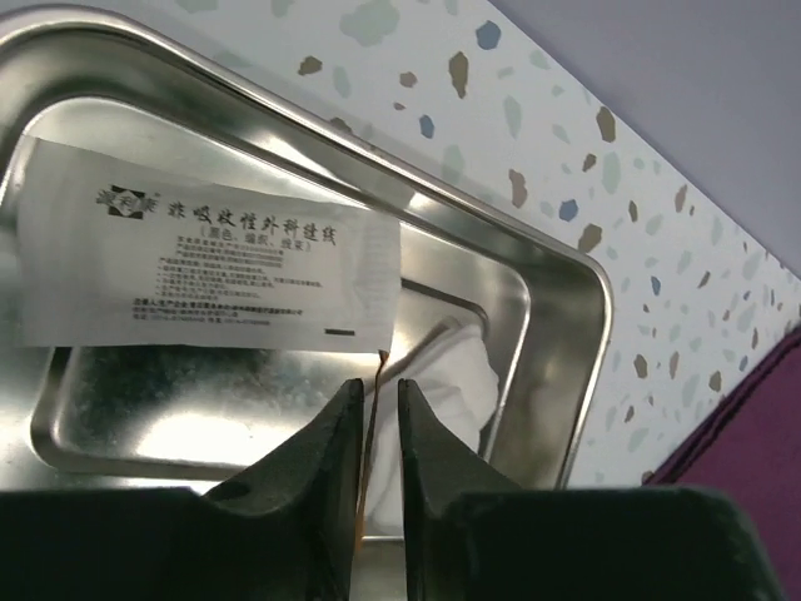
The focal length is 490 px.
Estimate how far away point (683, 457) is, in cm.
37.4
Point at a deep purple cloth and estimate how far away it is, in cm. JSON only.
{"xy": [744, 451], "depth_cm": 42.8}
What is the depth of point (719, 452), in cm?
39.9
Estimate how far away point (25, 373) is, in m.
0.144
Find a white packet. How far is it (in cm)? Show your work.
Location: (140, 256)
Opposite edges: (20, 243), (398, 249)
Span in the image = sqrt((398 - 20)^2 + (249 - 243)^2) = 378 px
Physical span: about 12.6 cm
Depth = focal length * physical span / span in the image = 490 * 12.6 / 378 = 16.3 cm
